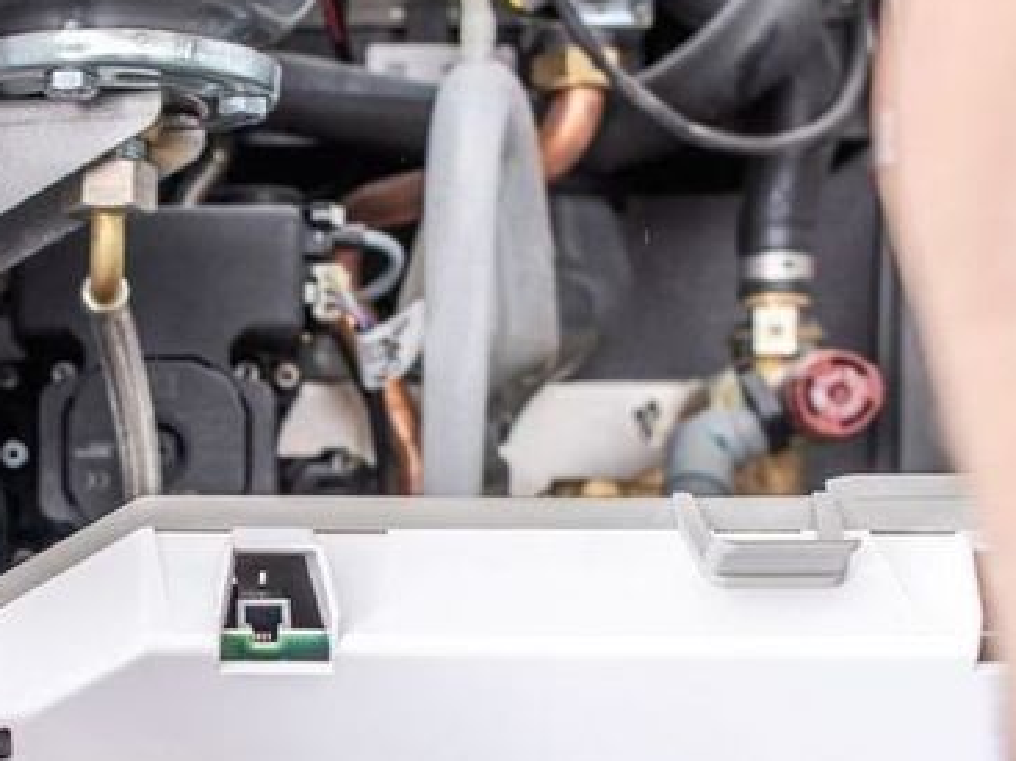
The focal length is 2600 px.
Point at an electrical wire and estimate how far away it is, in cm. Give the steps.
Position in the image: (699, 125)
Edge pixels: (563, 34), (851, 123)
Size in the image = √((851 - 563)² + (123 - 34)²) = 301 px
Physical size ≈ 9.0 cm
Depth = focal length · physical size / size in the image = 2600 · 9.0 / 301 = 77.7 cm
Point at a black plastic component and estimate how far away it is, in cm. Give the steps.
Position in the image: (189, 366)
Edge pixels: (1, 502), (305, 228)
Size in the image = √((305 - 1)² + (502 - 228)²) = 409 px
Physical size ≈ 11.6 cm
Depth = focal length · physical size / size in the image = 2600 · 11.6 / 409 = 73.7 cm
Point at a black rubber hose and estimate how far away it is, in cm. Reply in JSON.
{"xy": [759, 17], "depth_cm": 76.8}
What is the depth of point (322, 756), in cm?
57.1
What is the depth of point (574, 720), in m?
0.56
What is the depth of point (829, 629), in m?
0.56
